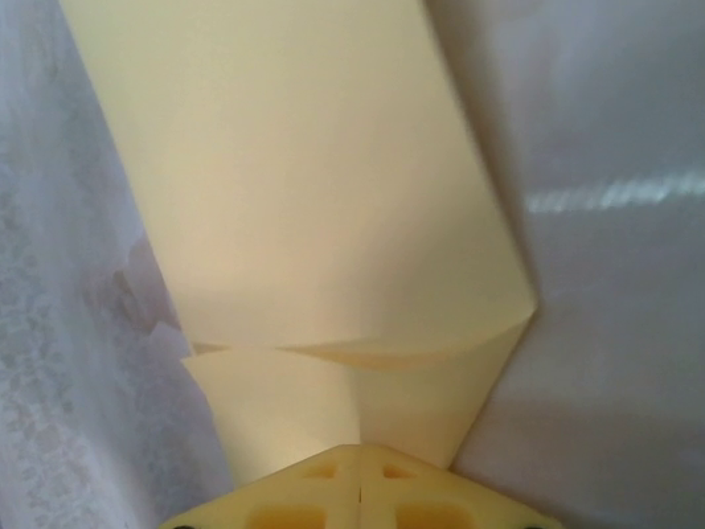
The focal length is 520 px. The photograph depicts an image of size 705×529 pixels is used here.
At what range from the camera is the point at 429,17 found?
0.068m

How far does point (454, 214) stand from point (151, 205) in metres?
0.091

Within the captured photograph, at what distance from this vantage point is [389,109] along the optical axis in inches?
2.94

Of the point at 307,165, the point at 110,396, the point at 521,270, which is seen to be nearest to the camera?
the point at 521,270

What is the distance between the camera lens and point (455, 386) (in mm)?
76

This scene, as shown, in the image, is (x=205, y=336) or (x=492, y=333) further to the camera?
(x=205, y=336)

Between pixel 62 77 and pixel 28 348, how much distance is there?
0.559 ft

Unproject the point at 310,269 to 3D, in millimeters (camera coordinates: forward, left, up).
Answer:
(94, 8, -1)

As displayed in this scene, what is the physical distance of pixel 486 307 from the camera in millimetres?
70

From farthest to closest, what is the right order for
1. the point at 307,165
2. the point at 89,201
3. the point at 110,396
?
1. the point at 110,396
2. the point at 89,201
3. the point at 307,165

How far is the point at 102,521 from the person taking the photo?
0.783 feet

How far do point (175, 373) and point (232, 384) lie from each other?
35 millimetres

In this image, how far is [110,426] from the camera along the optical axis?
0.199 m

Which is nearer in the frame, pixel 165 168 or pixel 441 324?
pixel 441 324

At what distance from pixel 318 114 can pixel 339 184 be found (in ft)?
0.039

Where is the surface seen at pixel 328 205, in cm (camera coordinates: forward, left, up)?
(8.7, 0.4, 1.0)

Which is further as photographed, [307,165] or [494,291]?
[307,165]

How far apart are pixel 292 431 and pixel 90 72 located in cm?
11.0

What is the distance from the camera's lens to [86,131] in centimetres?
15.4

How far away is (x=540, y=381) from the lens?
6.6 centimetres

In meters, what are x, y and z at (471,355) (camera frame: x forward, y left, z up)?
(0.073, -0.017, -0.013)

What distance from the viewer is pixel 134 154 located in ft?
0.438

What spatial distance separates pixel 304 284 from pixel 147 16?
7.0 centimetres
